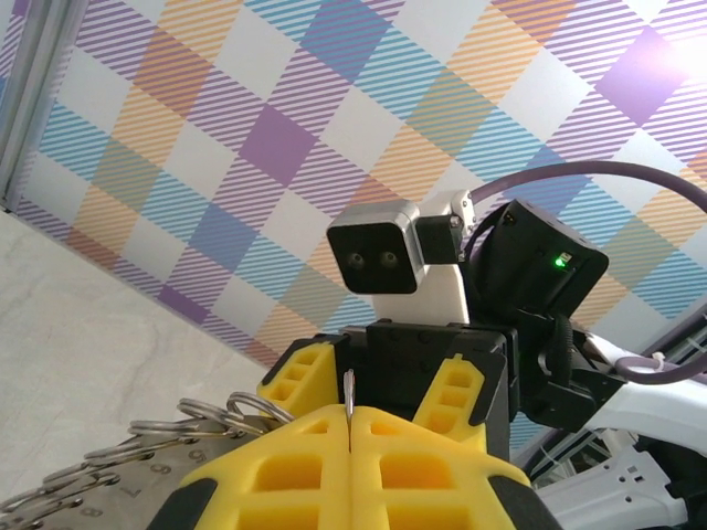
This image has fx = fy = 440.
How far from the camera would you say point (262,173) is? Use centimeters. 65.1 centimeters
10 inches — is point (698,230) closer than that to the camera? no
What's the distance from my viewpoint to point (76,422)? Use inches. 18.1 inches
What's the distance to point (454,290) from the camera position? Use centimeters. 21.7 centimeters
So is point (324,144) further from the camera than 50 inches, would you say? no
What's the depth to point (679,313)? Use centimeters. 68.4 centimeters
